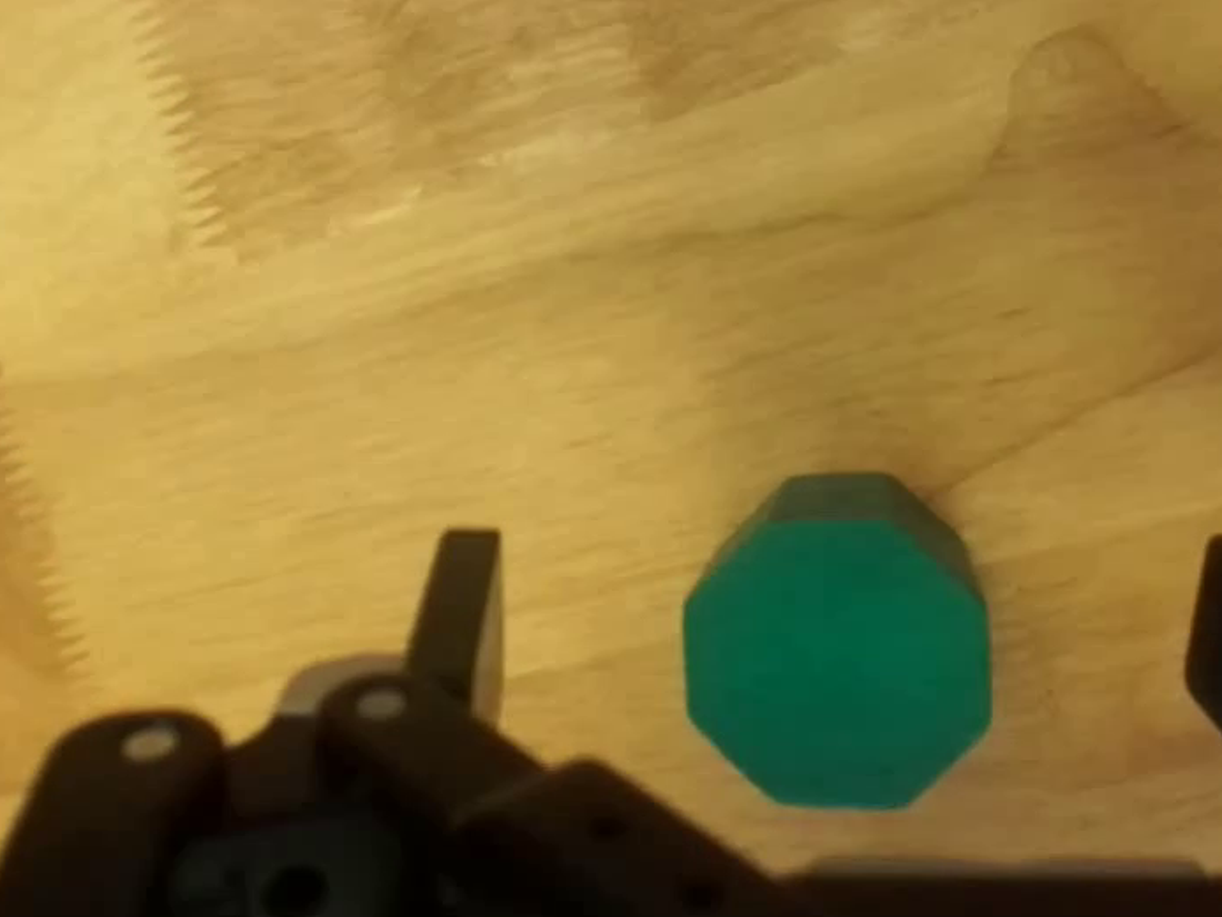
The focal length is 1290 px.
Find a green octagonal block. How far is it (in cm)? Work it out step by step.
Pixel: (836, 618)
Opposite edges: (733, 536), (955, 758)
Size in pixels = √((955 − 733)² + (758 − 536)²) = 314 px
Actual size ≈ 3.8 cm
Depth = focal length × actual size / size in pixels = 1290 × 3.8 / 314 = 15.6 cm
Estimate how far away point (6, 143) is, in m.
0.221
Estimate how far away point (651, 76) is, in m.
0.195
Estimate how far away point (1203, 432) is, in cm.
18.3
